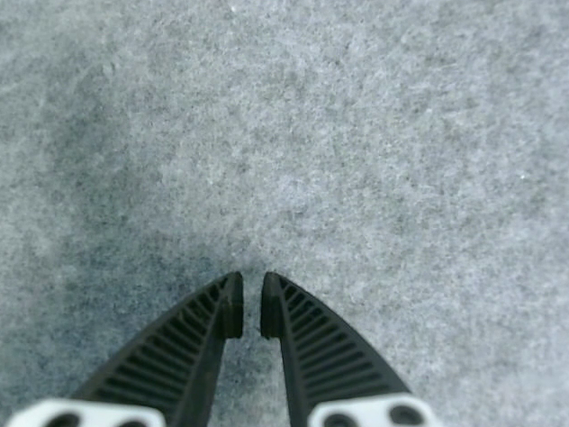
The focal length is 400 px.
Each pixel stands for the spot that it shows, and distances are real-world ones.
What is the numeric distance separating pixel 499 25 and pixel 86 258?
172mm

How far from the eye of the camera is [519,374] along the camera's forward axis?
130 mm

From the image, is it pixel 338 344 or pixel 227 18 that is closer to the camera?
pixel 338 344

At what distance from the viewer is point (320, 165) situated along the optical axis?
0.147 metres

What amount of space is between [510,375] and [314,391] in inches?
3.32

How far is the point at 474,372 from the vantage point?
0.132 m

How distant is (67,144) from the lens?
0.161m

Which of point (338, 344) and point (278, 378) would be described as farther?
point (278, 378)

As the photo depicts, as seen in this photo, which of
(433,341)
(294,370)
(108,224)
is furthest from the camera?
(108,224)

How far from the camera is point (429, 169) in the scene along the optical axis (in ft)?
0.463

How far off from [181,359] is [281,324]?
2.7 cm

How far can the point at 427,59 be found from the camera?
0.145 meters

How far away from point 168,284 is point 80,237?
0.129 feet

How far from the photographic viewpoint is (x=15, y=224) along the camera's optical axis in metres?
0.160

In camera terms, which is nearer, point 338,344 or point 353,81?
point 338,344

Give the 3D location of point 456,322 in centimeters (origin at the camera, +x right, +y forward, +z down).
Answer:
(5.7, 13.4, 3.6)

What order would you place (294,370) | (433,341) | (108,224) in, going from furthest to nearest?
(108,224) > (433,341) > (294,370)

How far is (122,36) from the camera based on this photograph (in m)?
0.162

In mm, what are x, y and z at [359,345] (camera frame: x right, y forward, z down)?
(17, 91, 30)

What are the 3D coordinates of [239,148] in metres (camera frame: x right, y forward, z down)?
(-0.017, 0.152, -0.024)

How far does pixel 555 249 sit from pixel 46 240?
182 mm

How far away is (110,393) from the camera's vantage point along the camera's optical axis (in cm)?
8.0
